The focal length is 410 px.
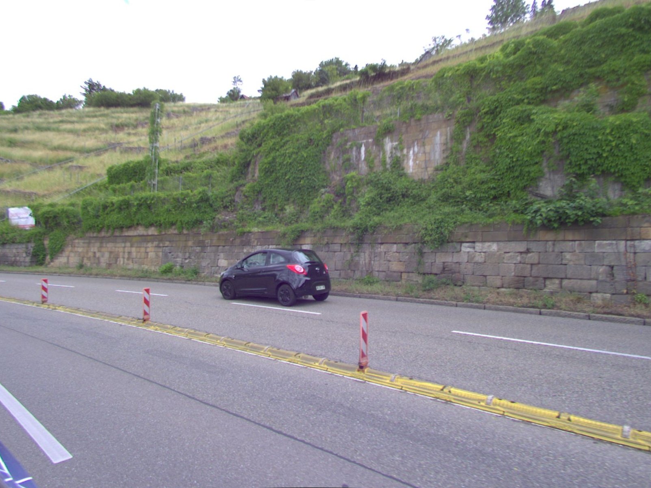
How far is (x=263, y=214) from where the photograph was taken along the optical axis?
17.5 meters

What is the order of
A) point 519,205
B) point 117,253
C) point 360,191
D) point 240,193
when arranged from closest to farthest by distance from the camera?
point 519,205, point 360,191, point 240,193, point 117,253

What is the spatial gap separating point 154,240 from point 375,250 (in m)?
12.0

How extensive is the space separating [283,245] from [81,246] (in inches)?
578

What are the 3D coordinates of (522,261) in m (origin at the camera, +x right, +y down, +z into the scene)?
(4.83, 0.42, 10.12)

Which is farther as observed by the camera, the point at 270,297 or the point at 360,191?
the point at 360,191

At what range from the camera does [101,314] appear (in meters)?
9.82

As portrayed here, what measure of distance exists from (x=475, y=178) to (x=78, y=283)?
1826cm

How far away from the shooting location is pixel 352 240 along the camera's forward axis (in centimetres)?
1338

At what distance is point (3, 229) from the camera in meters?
27.3

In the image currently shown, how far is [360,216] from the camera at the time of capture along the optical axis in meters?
13.5

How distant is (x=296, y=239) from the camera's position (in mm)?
14654

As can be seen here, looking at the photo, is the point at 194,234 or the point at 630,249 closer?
the point at 630,249

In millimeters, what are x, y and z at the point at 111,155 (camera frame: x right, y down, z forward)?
(-28584, -11452, 53230)

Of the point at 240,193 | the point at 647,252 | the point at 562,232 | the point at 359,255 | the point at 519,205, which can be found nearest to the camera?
the point at 647,252

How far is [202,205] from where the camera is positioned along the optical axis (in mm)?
18563

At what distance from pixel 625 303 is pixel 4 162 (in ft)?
222

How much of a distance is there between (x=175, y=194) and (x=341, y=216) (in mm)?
11095

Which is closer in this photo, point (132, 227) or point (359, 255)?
point (359, 255)

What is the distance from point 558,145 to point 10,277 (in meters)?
28.7

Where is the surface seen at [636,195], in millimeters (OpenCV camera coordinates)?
(7055, -1073, 9463)

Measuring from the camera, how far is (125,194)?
76.8ft

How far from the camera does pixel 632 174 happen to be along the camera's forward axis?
9.52m
